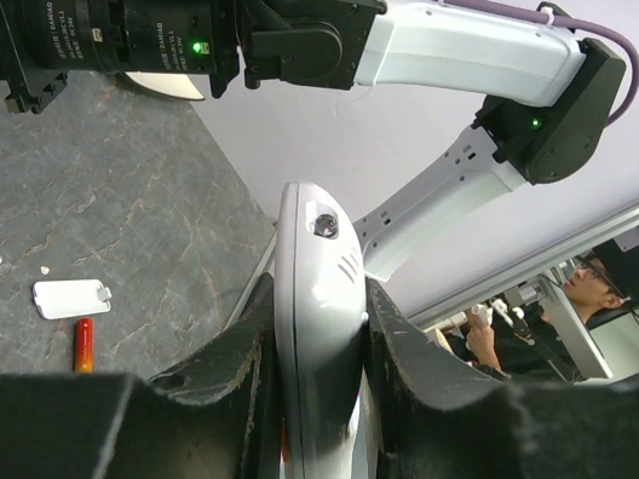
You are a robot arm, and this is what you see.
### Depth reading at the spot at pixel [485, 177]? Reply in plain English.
The spot at pixel [485, 177] sits about 16.7 in away.

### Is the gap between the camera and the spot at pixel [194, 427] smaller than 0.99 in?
No

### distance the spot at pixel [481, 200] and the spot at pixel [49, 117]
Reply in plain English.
Roughly 15.9 in in a straight line.

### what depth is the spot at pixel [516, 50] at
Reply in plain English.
Roughly 13.1 in.

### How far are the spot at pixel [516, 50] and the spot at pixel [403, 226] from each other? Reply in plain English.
Just about 7.6 in.

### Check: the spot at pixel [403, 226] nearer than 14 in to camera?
No

